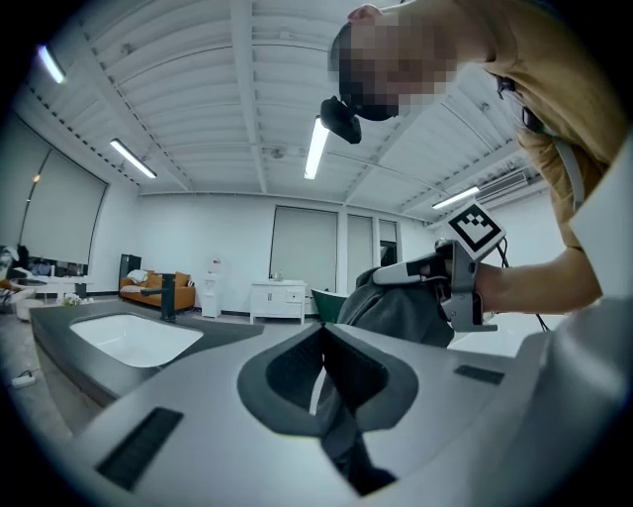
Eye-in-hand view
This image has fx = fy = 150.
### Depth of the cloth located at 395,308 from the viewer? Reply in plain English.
Roughly 0.17 meters.

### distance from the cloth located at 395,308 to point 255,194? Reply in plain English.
Looks like 3.82 meters.

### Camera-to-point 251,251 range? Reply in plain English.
About 3.12 meters.

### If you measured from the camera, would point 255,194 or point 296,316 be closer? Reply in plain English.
Point 296,316 is closest.

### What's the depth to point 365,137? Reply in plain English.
1.81 meters.

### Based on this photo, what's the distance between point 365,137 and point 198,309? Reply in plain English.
Around 4.53 meters, point to point.

